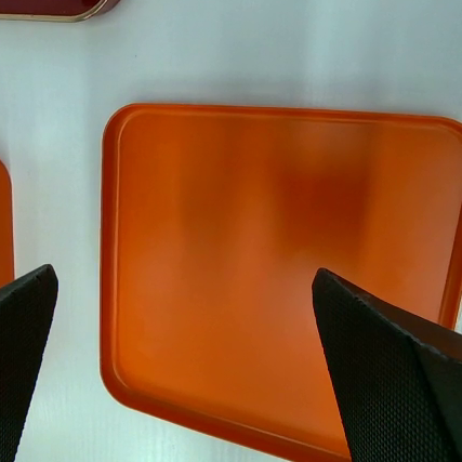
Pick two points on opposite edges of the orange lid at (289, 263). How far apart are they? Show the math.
Actual size ~ 18.9 cm
Edge pixels: (281, 456), (297, 110)
Size in the image = sqrt((297 - 281)**2 + (456 - 110)**2) = 346 px
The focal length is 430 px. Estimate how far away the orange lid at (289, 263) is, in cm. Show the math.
Depth = focal length * actual size / size in the image = 430 * 18.9 / 346 = 23.5 cm
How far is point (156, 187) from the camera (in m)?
0.240
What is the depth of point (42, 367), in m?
0.302
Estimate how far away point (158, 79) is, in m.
0.228
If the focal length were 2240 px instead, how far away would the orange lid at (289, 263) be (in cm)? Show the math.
Depth = focal length * actual size / size in the image = 2240 * 18.9 / 346 = 122.4 cm
